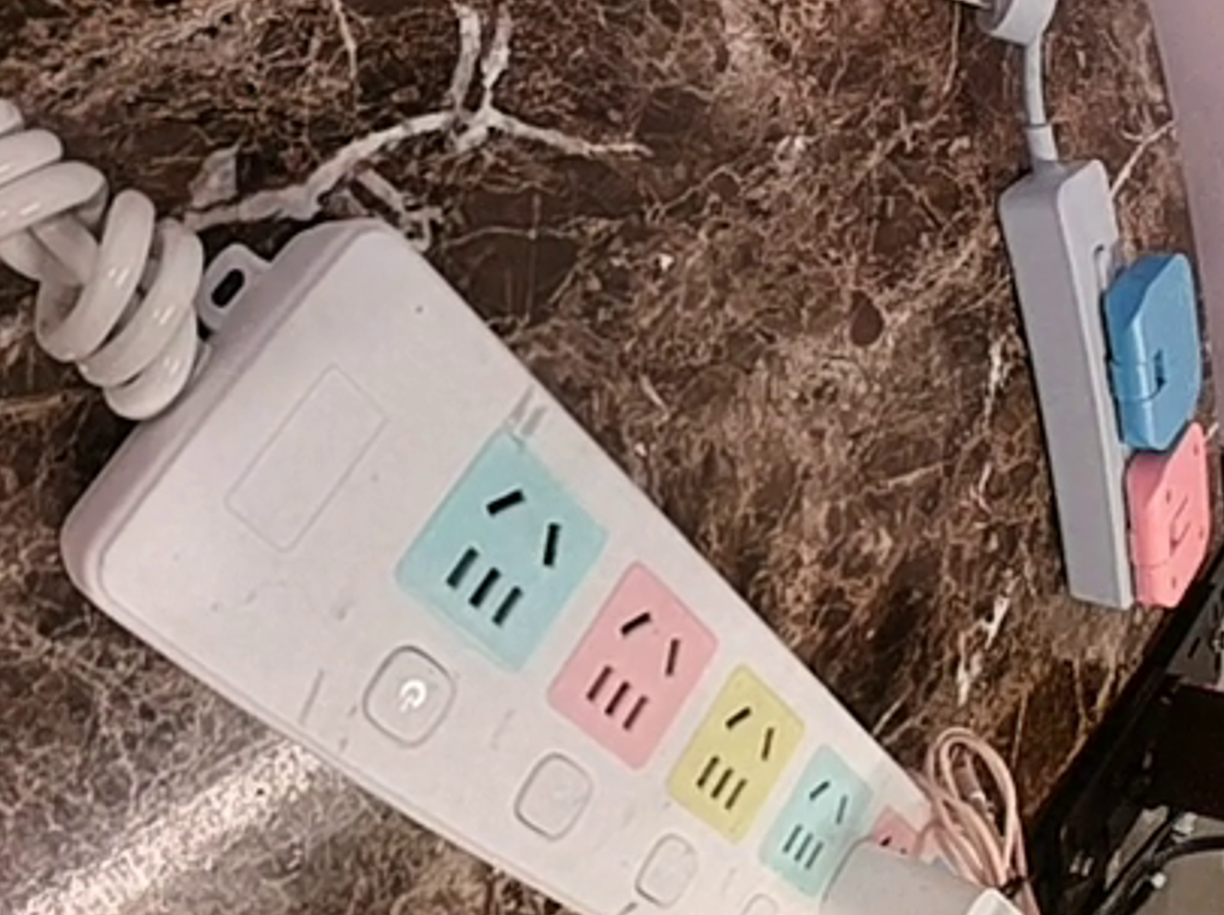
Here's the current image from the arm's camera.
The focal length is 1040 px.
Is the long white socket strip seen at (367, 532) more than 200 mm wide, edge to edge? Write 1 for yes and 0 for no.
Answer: 0
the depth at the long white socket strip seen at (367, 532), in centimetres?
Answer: 16.9 cm
